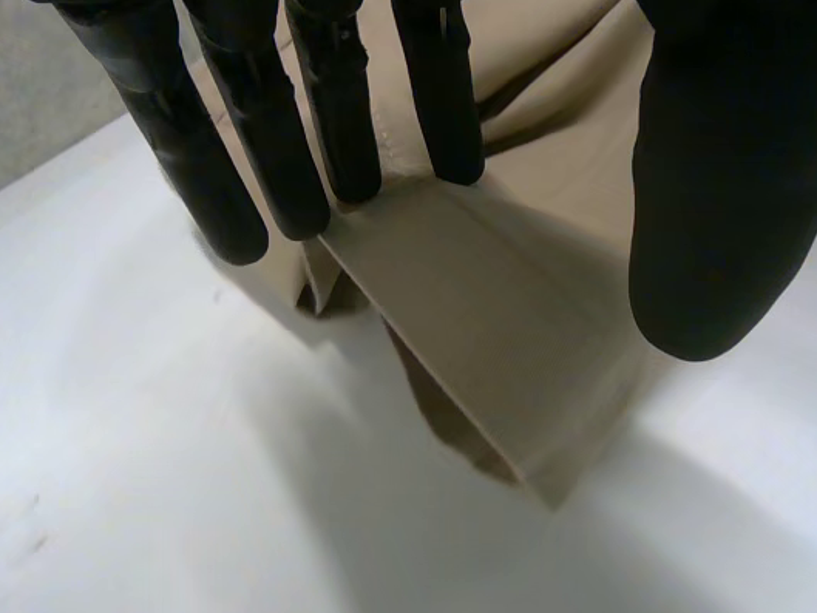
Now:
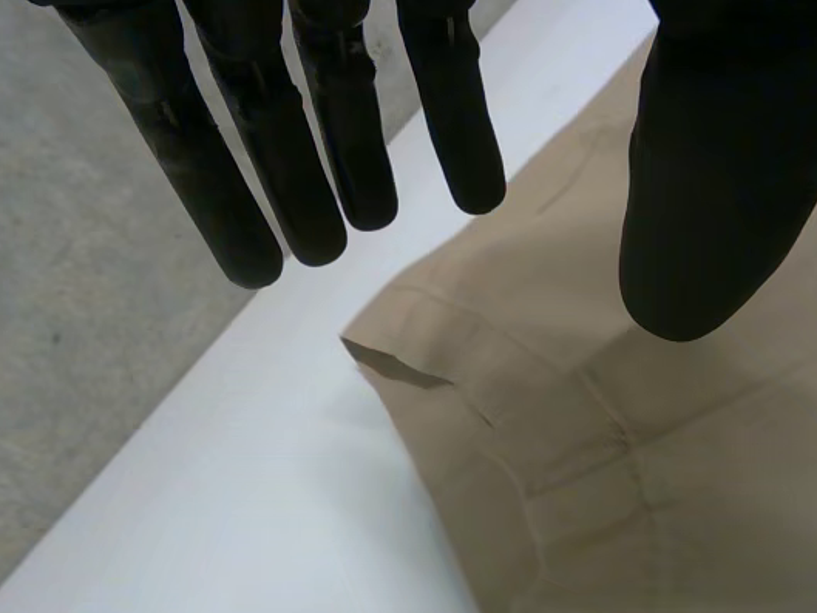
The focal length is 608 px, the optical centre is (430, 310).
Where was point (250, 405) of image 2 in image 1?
[106, 170]
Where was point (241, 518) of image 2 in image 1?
[64, 230]
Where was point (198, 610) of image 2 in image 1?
[17, 271]
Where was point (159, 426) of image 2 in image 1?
[45, 172]
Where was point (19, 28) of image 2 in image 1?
out of view
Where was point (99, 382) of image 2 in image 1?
[5, 124]
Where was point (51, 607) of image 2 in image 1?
out of view
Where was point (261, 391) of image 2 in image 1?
[117, 163]
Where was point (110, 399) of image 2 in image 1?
[12, 140]
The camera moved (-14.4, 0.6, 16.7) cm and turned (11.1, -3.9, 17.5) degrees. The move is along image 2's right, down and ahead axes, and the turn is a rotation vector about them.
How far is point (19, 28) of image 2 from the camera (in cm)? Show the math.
In image 1: out of view, so can't triangulate
Depth ≈ 46.8 cm
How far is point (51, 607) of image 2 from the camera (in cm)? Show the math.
In image 1: out of view, so can't triangulate
Depth ≈ 38.2 cm
